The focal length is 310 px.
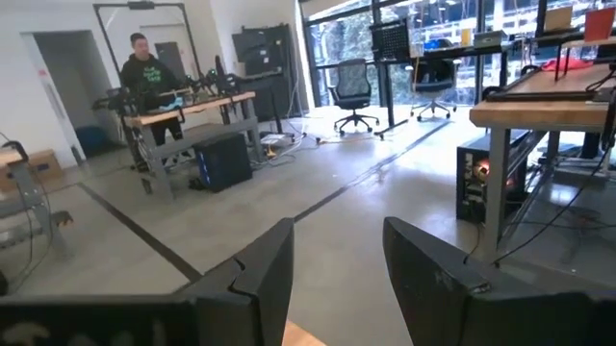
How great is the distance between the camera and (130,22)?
3322 millimetres

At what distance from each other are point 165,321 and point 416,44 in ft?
13.508

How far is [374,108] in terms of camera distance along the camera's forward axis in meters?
4.773

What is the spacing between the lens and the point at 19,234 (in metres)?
2.442

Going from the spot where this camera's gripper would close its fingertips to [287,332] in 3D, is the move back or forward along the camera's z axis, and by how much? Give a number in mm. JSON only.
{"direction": "forward", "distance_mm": 228}

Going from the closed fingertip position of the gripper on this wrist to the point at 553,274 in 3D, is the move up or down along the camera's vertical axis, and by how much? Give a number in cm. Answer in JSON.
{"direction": "down", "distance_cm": 37.1}

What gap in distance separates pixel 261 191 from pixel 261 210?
39.5cm

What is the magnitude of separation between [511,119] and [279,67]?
11.796ft

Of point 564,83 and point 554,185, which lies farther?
point 554,185

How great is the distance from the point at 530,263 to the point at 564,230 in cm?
33.0

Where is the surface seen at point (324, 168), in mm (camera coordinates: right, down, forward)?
(164, -59, 3259)

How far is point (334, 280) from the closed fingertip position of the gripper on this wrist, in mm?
1642

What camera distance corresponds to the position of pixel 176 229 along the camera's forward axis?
2505 millimetres

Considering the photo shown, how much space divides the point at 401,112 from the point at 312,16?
2.412 metres

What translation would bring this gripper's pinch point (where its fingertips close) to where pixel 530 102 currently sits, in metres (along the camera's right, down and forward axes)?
(0.754, -0.267, 0.957)

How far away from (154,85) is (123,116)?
1.709ft

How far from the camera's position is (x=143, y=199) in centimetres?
324.8

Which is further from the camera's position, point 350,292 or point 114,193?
point 114,193

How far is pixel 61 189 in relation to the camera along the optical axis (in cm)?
403.8

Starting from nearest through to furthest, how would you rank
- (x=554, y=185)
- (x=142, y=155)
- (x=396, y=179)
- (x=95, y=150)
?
(x=554, y=185) < (x=396, y=179) < (x=142, y=155) < (x=95, y=150)

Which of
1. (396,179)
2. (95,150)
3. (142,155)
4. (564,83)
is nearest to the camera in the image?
(564,83)

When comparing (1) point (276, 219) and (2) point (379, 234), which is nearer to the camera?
(2) point (379, 234)

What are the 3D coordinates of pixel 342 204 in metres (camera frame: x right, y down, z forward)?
(0.261, 0.236, 2.464)

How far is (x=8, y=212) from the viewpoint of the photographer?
2038 millimetres

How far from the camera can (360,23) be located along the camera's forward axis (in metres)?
4.741

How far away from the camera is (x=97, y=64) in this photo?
17.367 ft

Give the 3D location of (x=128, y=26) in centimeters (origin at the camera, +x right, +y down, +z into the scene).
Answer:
(-193.2, -158.5, 330.8)
